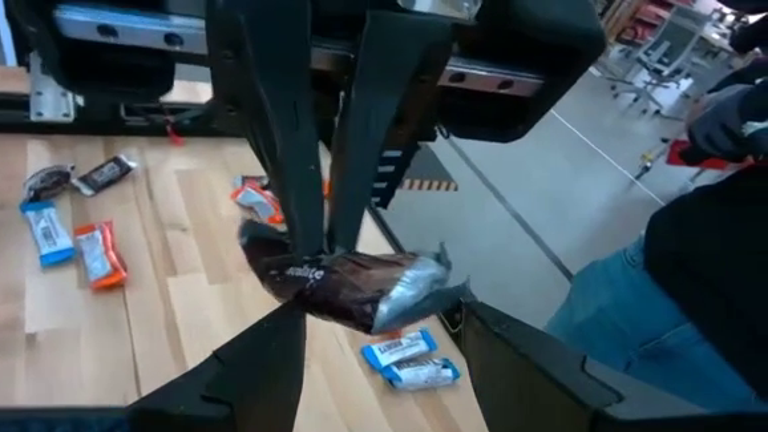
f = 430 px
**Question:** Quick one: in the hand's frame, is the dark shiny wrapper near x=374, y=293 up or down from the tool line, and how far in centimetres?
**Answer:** Up: 1.4 centimeters

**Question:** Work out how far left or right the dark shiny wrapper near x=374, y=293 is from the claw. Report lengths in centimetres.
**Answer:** Left: 0.4 centimeters

